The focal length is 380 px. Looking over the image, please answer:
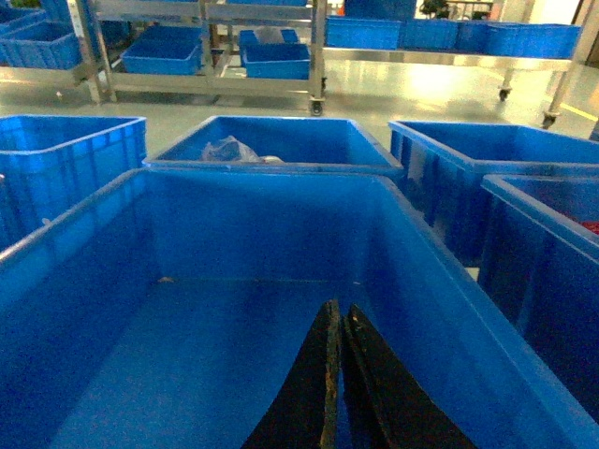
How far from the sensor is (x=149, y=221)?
48.1 cm

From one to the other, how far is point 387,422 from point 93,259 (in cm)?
36.3

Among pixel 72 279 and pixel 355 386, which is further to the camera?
pixel 72 279

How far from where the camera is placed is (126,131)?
2.657ft

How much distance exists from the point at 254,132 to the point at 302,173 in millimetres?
476

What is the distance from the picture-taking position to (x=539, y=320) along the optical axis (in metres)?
0.383

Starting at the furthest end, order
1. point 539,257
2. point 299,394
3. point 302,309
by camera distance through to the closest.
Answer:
1. point 302,309
2. point 539,257
3. point 299,394

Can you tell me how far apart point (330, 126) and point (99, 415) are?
0.744 meters

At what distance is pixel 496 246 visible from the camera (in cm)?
47.3

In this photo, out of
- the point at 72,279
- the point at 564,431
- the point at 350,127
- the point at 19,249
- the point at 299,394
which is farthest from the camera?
the point at 350,127

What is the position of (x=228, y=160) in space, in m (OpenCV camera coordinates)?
(-0.144, -0.133, 0.688)

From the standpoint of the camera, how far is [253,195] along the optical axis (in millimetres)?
484

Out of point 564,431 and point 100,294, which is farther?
point 100,294

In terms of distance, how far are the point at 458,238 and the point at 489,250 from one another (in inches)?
3.33

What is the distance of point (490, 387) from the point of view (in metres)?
0.201

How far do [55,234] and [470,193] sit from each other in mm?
483

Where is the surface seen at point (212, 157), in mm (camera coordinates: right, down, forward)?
(-178, -142, 707)

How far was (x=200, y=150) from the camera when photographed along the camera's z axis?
2.362 ft

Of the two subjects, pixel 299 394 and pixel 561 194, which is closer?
pixel 299 394

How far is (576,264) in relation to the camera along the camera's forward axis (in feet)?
1.094

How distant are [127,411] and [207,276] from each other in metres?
0.211

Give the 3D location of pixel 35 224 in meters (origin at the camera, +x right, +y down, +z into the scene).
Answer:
(-0.419, -0.015, 0.578)

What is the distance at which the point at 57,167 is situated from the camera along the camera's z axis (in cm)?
57.6
